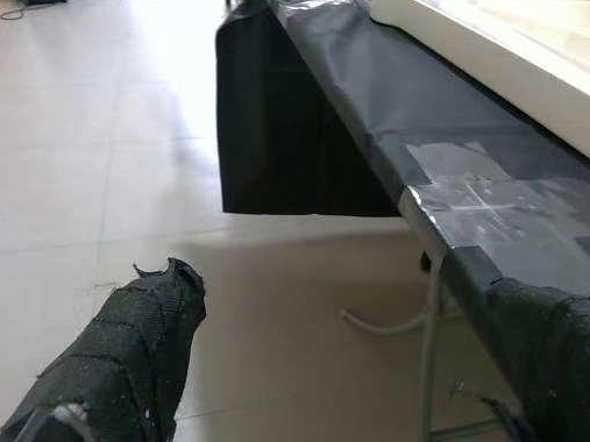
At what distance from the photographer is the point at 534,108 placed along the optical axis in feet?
1.142

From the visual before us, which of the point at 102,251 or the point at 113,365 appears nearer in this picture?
the point at 113,365

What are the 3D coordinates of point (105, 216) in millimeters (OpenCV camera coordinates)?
(-486, -10, 1226)

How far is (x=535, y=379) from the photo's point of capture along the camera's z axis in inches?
3.16

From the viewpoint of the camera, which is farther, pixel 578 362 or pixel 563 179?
pixel 563 179

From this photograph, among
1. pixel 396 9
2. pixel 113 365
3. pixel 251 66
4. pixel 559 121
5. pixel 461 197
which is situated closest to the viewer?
pixel 113 365

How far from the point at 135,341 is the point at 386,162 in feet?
0.798

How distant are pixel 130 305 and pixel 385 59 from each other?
40.3 cm

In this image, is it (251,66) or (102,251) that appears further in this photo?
(102,251)

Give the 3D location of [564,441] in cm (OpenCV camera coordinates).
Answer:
(4.3, 3.5, 7.1)

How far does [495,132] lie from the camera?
1.060 ft

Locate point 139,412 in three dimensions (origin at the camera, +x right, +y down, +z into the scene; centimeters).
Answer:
(-2.4, 2.9, 7.2)

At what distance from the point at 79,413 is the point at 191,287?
0.132 feet

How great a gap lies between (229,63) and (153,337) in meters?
0.810

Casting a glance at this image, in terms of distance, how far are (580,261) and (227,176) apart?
0.833m

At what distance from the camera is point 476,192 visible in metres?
0.259

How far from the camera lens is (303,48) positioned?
47.9cm

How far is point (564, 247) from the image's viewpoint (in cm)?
22.2

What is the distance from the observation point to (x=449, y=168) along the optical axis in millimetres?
281

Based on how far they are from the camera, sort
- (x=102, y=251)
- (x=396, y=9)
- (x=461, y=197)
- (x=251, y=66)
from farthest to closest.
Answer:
(x=102, y=251)
(x=251, y=66)
(x=396, y=9)
(x=461, y=197)

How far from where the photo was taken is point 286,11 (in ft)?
1.807

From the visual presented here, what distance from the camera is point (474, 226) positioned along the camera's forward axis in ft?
0.773

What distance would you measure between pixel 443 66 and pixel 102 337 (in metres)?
0.428
